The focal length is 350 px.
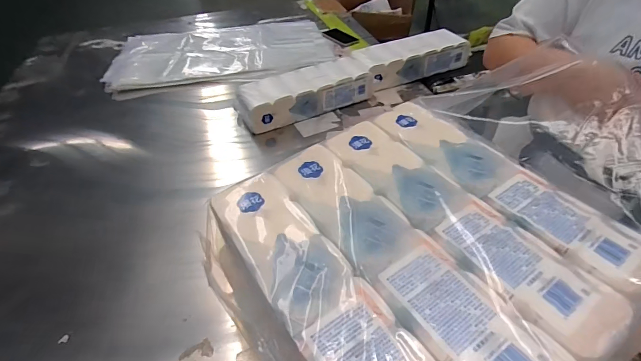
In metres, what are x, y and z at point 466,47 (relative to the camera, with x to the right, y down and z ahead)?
(0.464, -0.423, 1.109)

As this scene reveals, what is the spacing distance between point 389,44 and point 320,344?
1.02 metres

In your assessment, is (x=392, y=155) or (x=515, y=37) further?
(x=515, y=37)

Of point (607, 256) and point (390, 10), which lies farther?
point (390, 10)

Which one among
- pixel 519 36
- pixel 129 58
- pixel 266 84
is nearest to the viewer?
pixel 519 36

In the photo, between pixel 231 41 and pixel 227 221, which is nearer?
pixel 227 221

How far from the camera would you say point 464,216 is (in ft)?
1.34

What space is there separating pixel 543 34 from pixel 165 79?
1089 millimetres

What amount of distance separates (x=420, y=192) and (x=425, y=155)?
0.250 ft

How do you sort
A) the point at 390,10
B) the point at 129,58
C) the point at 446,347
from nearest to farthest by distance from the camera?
the point at 446,347
the point at 129,58
the point at 390,10

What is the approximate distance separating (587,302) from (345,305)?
0.23 metres

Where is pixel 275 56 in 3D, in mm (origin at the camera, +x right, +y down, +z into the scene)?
(-162, -441, 1242)

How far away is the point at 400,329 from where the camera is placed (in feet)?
1.05

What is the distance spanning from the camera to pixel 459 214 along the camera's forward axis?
16.22 inches

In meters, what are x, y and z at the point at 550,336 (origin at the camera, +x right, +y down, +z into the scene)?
(0.202, 0.137, 0.306)

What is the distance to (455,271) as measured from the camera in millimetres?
357

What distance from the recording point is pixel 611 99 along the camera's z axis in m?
0.46

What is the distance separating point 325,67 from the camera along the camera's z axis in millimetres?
1009

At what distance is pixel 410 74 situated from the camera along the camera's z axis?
42.87 inches

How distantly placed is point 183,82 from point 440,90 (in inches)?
33.43

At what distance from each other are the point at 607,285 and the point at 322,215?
0.969 ft

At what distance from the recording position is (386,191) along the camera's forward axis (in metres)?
0.44

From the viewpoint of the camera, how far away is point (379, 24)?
1666 millimetres
